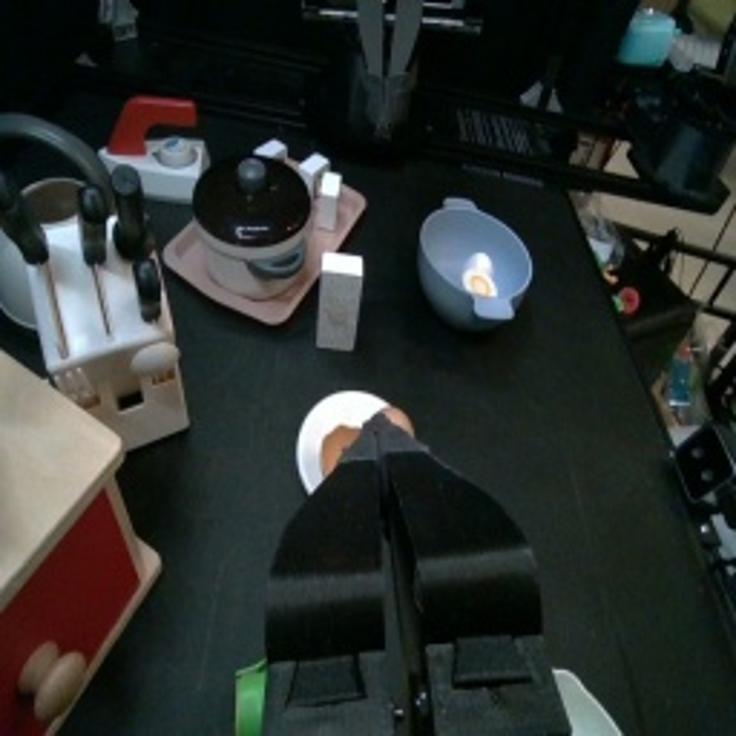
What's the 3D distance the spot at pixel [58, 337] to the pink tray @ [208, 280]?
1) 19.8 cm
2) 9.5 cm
1)
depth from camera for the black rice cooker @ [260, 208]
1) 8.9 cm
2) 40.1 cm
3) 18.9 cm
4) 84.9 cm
2)
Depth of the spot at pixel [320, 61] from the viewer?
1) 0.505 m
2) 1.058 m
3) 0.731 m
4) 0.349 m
3)
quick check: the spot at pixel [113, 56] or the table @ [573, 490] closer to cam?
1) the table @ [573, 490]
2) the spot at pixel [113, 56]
1)
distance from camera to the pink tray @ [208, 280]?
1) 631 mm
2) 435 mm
2)
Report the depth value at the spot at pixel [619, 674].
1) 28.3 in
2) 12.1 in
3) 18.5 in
2)
